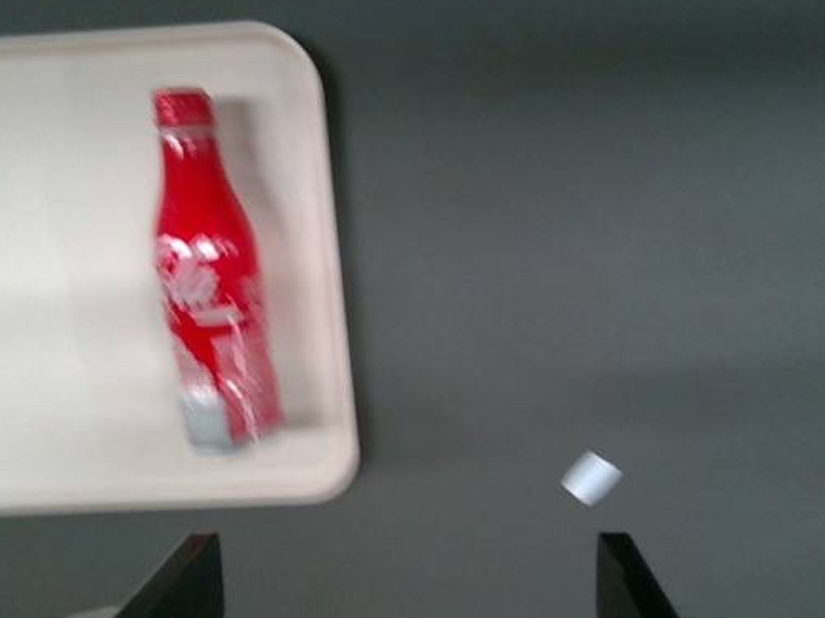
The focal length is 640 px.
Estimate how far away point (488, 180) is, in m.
0.356
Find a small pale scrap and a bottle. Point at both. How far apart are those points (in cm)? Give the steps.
Small pale scrap: pixel (591, 476), depth: about 39.3 cm
Bottle: pixel (214, 316), depth: about 32.0 cm
Difference in the image plane: about 22.9 cm
Depth difference = 39.3 - 32.0 = 7.3 cm
Total distance = sqrt(difference in the image plane^2 + depth difference^2) = sqrt(22.9^2 + 7.3^2) = 24.0 cm
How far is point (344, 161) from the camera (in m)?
0.354
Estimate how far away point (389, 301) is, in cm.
37.1
